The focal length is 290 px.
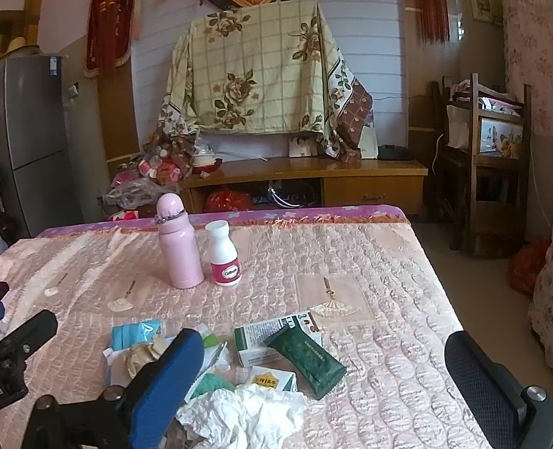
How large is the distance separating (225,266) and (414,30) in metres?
1.728

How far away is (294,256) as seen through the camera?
57.8 cm

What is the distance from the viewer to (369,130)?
157.6 cm

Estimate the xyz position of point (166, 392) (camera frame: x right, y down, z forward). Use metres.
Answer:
(-0.037, 0.052, 0.076)

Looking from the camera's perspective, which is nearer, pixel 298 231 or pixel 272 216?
pixel 298 231

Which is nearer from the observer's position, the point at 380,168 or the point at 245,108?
the point at 380,168

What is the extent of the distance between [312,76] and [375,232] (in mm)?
1108

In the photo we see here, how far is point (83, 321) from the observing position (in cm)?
43.8

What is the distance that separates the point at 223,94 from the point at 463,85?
1.296m

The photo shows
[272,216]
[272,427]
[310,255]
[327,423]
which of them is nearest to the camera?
[272,427]

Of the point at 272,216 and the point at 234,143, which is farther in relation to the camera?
the point at 234,143

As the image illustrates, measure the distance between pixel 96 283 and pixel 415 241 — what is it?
0.718 metres

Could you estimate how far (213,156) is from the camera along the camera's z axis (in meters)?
1.664

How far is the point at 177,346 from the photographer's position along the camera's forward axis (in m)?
0.094

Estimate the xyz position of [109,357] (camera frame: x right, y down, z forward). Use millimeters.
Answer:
(-207, 150, 279)

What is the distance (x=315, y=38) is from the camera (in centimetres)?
132.5

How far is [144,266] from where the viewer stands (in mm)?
612

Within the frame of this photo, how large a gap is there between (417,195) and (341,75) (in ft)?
2.492

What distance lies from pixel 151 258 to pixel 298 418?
53.5cm

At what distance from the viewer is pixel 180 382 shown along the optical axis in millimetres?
87

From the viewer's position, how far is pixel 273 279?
1.676 ft

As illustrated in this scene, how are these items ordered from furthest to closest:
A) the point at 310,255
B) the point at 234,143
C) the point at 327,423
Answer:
the point at 234,143
the point at 310,255
the point at 327,423

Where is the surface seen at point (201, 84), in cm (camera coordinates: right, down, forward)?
(-46.6, -81.8, 153.3)
